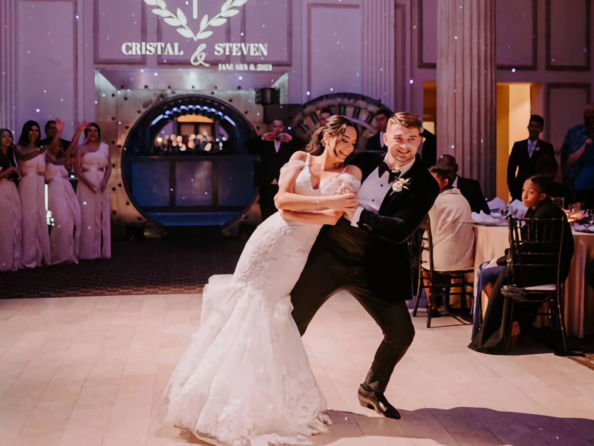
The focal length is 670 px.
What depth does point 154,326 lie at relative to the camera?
464 centimetres

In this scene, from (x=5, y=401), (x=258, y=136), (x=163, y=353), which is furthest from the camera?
(x=258, y=136)

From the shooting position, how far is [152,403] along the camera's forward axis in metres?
3.12

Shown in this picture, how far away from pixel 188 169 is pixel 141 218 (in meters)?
1.96

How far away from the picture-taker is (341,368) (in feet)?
12.0

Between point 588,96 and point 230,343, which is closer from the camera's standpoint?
point 230,343

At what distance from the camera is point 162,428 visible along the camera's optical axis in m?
2.79

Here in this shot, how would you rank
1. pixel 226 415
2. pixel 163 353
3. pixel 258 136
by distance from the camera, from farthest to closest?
pixel 258 136, pixel 163 353, pixel 226 415

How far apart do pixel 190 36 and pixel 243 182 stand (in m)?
2.73

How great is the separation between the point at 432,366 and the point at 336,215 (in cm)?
151

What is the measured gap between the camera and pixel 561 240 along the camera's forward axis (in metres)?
3.90

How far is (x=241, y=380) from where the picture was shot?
2.53 metres

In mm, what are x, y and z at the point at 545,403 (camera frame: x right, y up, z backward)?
(1147, -834, -3069)

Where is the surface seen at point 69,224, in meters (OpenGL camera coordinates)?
(-2.54, -0.01, -7.54)

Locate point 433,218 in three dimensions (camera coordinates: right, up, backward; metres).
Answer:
(0.96, 0.03, -4.67)

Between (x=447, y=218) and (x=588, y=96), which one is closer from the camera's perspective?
(x=447, y=218)

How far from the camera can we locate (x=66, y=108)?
9.32 meters

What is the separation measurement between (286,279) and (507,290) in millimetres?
1807

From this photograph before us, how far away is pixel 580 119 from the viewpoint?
10.0 meters

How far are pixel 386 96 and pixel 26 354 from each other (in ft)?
22.8

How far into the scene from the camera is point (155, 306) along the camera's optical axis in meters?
5.31

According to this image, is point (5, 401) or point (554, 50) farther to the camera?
point (554, 50)

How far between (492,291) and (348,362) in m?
1.03
